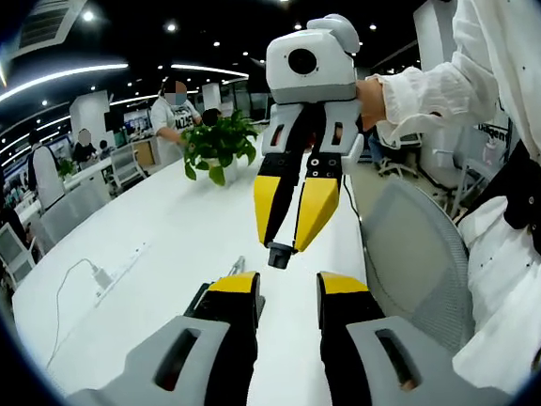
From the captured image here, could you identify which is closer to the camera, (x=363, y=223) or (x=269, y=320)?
(x=269, y=320)

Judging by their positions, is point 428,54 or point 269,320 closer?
point 269,320

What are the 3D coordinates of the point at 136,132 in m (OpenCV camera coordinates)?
(-4.303, -2.101, 4.960)

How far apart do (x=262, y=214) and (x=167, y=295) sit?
0.365 metres

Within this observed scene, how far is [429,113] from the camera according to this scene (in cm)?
18.7

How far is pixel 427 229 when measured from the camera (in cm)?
26.1

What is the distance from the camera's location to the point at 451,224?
0.693ft

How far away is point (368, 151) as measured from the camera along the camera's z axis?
9.001 feet

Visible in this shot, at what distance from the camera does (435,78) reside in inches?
6.36

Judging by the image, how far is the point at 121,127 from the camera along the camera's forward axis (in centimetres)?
315.3

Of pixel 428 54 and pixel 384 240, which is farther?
pixel 428 54

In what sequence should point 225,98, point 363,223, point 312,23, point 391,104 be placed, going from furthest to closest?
point 225,98 > point 363,223 > point 391,104 > point 312,23

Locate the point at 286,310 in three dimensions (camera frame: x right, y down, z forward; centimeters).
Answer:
(2.6, 19.0, 31.2)

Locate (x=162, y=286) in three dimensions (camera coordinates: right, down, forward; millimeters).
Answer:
(-249, 192, 376)

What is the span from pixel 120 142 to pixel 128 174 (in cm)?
98.4

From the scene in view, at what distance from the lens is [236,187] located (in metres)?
0.807

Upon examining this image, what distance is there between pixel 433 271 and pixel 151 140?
5547mm

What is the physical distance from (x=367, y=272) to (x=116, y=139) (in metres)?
4.403

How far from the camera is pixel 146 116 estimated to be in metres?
5.145

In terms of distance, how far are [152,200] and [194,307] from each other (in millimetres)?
652

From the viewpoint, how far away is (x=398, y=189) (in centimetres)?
37.0

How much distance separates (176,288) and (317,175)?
401 millimetres

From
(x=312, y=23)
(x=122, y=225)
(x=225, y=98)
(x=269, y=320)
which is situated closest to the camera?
(x=312, y=23)
